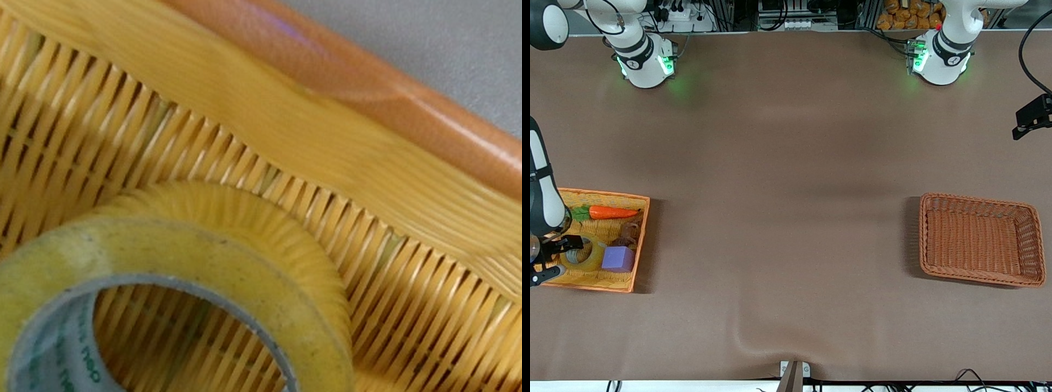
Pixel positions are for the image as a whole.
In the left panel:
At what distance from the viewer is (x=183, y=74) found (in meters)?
0.135

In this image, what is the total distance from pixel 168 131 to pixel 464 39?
9.8 cm

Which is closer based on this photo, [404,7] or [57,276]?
[57,276]

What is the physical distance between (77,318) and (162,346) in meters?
0.030

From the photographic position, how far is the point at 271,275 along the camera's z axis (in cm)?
12.8

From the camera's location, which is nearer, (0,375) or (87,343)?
(0,375)

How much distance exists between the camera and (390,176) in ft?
0.407

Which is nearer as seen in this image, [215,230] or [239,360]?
[215,230]

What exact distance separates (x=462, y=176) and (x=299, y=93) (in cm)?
3.7

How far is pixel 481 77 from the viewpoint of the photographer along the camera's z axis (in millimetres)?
158

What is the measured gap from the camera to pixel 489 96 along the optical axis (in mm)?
159

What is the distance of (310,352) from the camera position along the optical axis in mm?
131

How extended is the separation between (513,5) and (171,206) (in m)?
0.119

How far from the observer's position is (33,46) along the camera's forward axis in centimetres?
16.9

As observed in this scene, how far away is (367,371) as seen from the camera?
0.582 feet

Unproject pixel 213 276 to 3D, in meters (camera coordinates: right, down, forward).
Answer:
(-0.012, 0.020, 0.130)

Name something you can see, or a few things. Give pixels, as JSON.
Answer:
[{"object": "thick yellowish ring", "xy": [153, 363]}]

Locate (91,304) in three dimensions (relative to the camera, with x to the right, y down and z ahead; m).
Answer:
(-0.060, 0.039, 0.188)
